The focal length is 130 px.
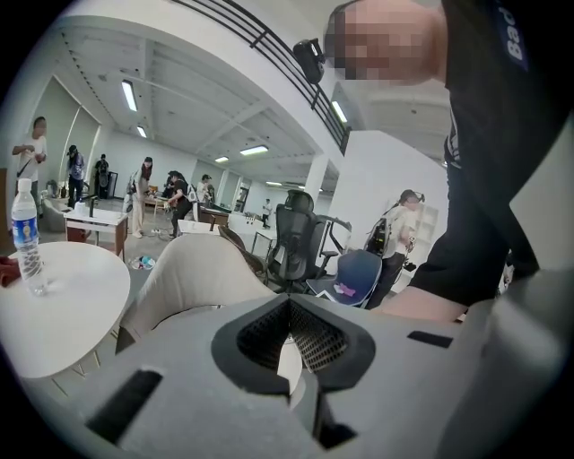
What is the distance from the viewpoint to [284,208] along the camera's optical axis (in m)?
1.183

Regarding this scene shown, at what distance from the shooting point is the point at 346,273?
1.149 meters

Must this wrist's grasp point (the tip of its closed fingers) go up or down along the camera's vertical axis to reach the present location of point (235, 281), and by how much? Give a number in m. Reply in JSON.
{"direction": "down", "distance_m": 0.141}

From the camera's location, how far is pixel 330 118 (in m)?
2.607

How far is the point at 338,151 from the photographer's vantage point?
2879 millimetres

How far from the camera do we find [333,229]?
193.1 cm

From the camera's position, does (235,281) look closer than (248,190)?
Yes

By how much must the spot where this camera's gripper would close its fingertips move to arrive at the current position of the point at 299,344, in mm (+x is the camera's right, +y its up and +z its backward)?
(2, -35, 26)

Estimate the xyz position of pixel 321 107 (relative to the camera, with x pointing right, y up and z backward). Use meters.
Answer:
(0.747, 2.587, -2.257)

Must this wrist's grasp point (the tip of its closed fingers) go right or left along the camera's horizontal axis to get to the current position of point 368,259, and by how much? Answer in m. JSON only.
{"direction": "right", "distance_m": 0.713}

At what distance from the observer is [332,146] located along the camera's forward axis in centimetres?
264.0

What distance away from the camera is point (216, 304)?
0.446 metres

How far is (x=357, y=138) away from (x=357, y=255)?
333.9cm

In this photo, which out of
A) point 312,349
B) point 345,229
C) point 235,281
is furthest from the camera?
point 345,229

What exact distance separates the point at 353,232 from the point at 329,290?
6.842 feet

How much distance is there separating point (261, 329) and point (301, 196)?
1.071 metres

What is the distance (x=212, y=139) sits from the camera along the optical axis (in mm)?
3299

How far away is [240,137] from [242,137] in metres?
0.055

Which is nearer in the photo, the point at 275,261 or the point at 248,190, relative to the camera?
the point at 275,261

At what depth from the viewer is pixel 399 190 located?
7.365ft

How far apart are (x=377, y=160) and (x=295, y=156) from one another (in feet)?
7.436

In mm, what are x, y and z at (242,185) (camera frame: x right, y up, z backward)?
(-1856, 1845, -5449)

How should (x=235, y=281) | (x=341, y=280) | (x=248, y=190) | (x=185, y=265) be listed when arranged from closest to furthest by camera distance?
(x=185, y=265) → (x=235, y=281) → (x=341, y=280) → (x=248, y=190)

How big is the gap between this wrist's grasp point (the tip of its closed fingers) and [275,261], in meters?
1.174

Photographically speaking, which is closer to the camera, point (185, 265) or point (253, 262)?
point (185, 265)

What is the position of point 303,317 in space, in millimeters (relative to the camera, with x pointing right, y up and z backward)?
(12, -62, -83)

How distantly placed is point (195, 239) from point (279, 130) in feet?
10.246
